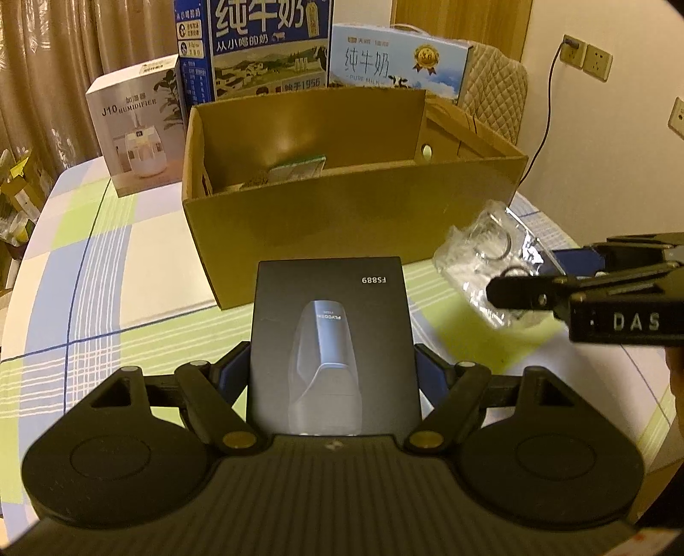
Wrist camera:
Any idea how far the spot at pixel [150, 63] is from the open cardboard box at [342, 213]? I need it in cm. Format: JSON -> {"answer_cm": 35.8}
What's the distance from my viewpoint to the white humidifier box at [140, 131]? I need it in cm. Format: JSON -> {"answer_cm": 34.9}
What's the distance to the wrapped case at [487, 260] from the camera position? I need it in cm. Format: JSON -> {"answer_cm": 18.4}
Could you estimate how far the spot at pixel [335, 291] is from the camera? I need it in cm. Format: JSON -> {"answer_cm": 15.7}
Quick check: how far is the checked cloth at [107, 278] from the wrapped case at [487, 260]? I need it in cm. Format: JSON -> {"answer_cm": 38.1}
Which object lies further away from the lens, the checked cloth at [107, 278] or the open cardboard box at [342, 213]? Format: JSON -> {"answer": "checked cloth"}
